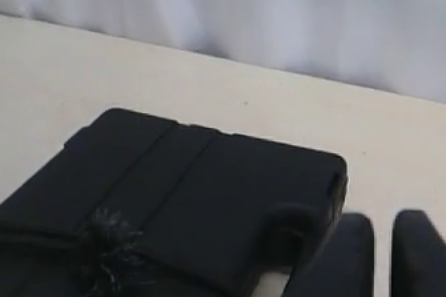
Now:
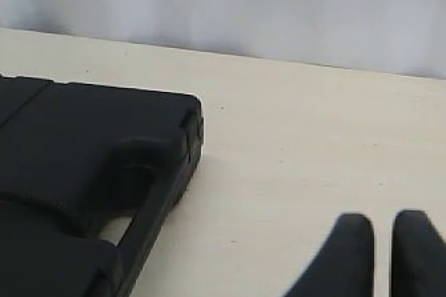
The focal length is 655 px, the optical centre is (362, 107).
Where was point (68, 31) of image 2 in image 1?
[230, 55]
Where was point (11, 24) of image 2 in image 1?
[181, 45]
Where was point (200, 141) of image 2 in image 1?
[343, 201]
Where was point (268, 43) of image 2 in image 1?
[410, 80]
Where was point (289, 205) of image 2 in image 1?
hidden
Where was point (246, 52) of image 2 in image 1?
[389, 86]
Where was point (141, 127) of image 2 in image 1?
[294, 191]
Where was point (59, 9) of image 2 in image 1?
[223, 35]
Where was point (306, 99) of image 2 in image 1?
[444, 146]
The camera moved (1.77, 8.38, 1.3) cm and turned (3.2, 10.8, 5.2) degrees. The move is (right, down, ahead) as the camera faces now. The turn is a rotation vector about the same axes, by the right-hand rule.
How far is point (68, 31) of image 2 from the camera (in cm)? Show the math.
In image 1: (230, 55)
Lens distortion: small
Corrected for the turn = (230, 55) rotated by (-3.2, -10.8, -5.2) degrees = (93, 108)
Parallax in y = 108 - 31 = 77 px
Pixels from centre = 108 - 107 = 1 px
Depth = (focal length * move down - pixels from centre * move ahead) / parallax = (655 * 8.38 - 1 * 1.3) / 77 = (5488.9 - 1.3) / 77 = 5487.6 / 77 = 71.3 cm
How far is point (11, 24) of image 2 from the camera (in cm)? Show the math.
In image 1: (181, 45)
Lens distortion: small
Corrected for the turn = (181, 45) rotated by (-3.2, -10.8, -5.2) degrees = (36, 102)
Parallax in y = 102 - 24 = 78 px
Pixels from centre = 102 - 107 = -5 px
Depth = (focal length * move down - pixels from centre * move ahead) / parallax = (655 * 8.38 - (-5) * 1.3) / 78 = (5488.9 - (-6.5)) / 78 = 5495.4 / 78 = 70.5 cm
